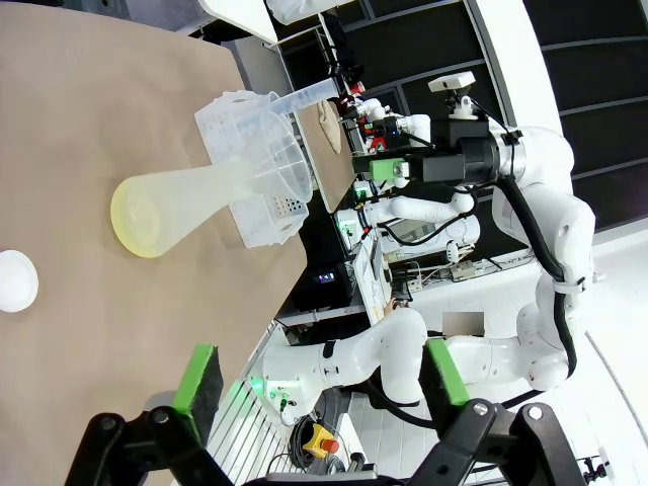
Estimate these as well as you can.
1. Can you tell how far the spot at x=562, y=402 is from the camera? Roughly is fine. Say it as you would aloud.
Seven feet
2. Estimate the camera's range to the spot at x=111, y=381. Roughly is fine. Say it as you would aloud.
One foot
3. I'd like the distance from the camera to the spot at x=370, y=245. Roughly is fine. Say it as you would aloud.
Eight feet
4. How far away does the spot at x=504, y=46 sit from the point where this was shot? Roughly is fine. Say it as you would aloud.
Eleven feet
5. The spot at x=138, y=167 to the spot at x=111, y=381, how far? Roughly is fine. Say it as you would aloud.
One foot
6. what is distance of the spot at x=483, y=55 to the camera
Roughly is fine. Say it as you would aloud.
Twelve feet
